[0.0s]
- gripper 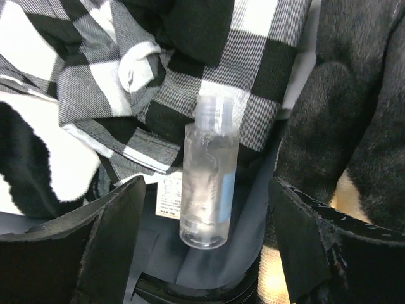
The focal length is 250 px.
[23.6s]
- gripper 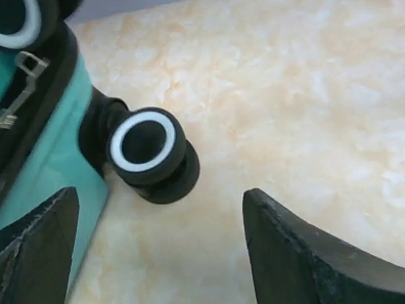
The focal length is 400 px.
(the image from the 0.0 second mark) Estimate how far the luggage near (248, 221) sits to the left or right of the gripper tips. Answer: Right 34 millimetres
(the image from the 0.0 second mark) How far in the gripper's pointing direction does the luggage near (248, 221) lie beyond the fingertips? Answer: 6 millimetres
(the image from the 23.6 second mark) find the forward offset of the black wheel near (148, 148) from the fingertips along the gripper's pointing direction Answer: 85 millimetres
